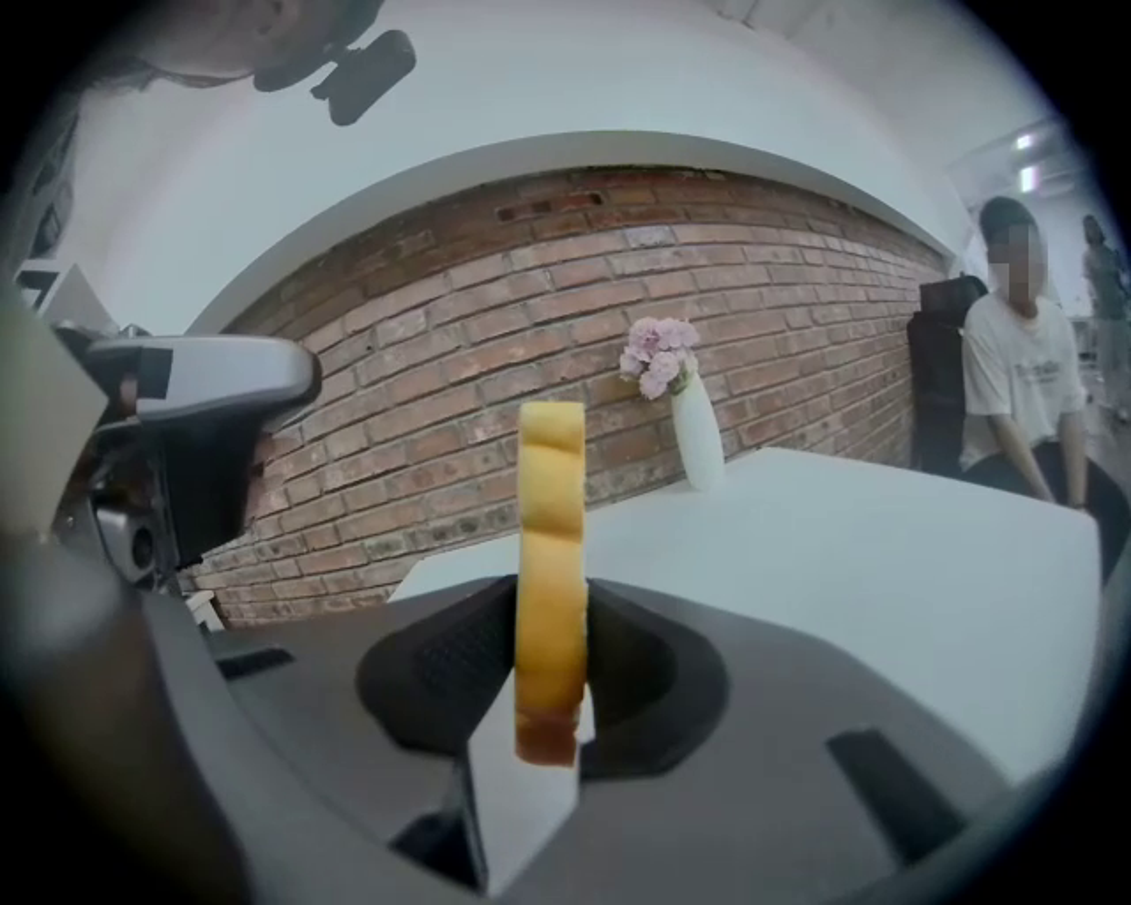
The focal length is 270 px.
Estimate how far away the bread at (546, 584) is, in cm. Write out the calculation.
Actual size ≈ 2.5 cm
Edge pixels: (518, 584), (584, 584)
Apparent size = 584 - 518 = 66 px
Distance = focal length * actual size / apparent size = 270 * 2.5 / 66 = 10.2 cm
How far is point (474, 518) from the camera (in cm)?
49.1
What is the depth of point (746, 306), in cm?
47.5
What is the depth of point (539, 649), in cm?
8.8
